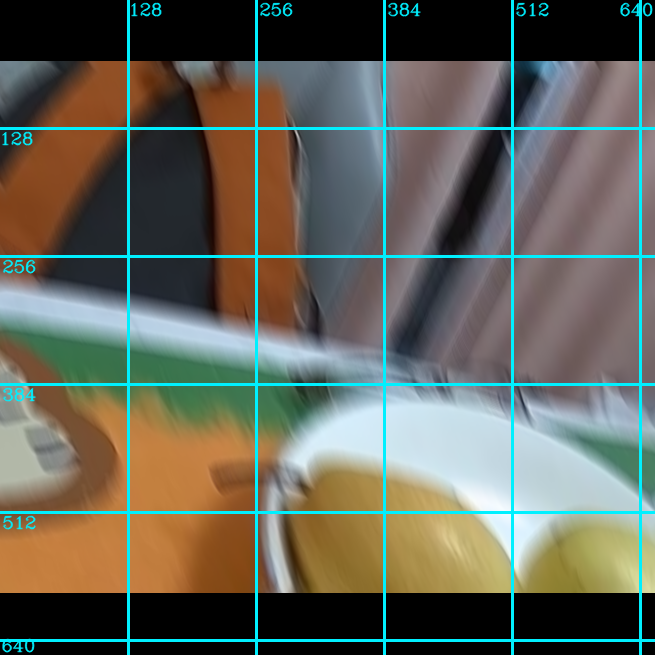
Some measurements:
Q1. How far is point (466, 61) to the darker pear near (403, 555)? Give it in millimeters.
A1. 1378 millimetres

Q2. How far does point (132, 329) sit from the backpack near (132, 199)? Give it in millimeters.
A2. 236 millimetres

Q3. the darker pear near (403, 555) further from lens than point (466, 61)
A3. no

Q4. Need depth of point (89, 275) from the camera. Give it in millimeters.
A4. 552 millimetres

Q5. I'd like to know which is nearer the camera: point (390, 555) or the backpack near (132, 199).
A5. point (390, 555)

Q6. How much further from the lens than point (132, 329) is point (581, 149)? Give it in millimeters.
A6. 1161 millimetres

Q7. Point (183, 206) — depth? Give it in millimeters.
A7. 595 millimetres

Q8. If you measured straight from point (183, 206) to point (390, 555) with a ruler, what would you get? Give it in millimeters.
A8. 429 millimetres

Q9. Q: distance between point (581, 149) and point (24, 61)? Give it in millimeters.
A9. 1224 millimetres

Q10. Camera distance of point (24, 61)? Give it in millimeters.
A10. 636 millimetres

